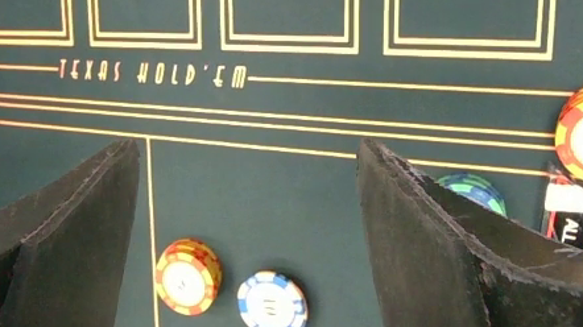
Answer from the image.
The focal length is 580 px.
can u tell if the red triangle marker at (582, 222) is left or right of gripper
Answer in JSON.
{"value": "right"}
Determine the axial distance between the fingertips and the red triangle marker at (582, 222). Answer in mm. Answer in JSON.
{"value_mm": 52}
